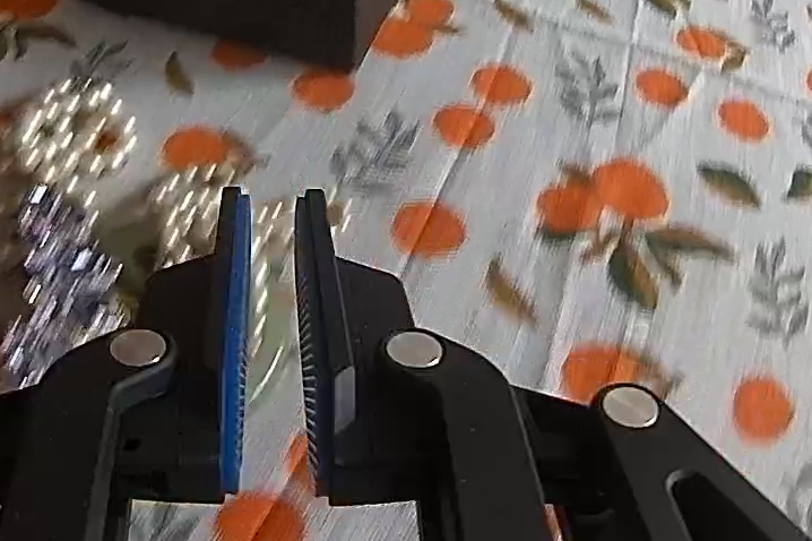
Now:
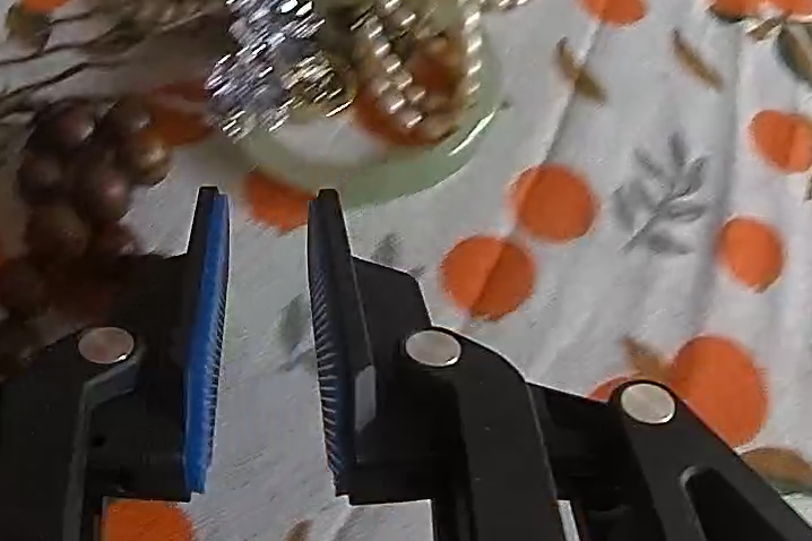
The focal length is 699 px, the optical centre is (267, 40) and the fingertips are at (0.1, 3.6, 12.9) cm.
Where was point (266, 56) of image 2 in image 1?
[58, 316]
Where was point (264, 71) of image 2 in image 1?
[55, 334]
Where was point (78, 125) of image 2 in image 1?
out of view
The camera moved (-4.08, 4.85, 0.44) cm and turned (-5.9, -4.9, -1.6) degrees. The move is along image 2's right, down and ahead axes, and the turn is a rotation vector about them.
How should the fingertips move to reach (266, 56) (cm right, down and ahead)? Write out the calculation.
Match in image 1: (58, 316)
Lens distortion: too large to triangulate
Depth by eye ≈ 16.8 cm
Right of the camera = (x − centre x) × depth ÷ focal length = (266 − 267) × 16.8 ÷ 699 = 0.0 cm
Down from the camera = (y − centre y) × depth ÷ focal length = (56 − 40) × 16.8 ÷ 699 = 0.4 cm
Offset = (right, down, depth) − fingertips = (0.0, 0.4, 16.8) − (0.1, 3.6, 12.9) = (-0.1, -3.2, 3.9) cm
Between the fingers? no
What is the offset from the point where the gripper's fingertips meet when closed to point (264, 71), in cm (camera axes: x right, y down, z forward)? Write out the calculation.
Match in image 1: (55, 334)
Lens distortion: too large to triangulate
Depth by eye ≈ 16.6 cm
Right of the camera = (x − centre x) × depth ÷ focal length = (264 − 267) × 16.6 ÷ 699 = -0.1 cm
Down from the camera = (y − centre y) × depth ÷ focal length = (71 − 40) × 16.6 ÷ 699 = 0.7 cm
Offset = (right, down, depth) − fingertips = (-0.1, 0.7, 16.6) − (0.1, 3.6, 12.9) = (-0.2, -2.9, 3.7) cm
Between the fingers? no
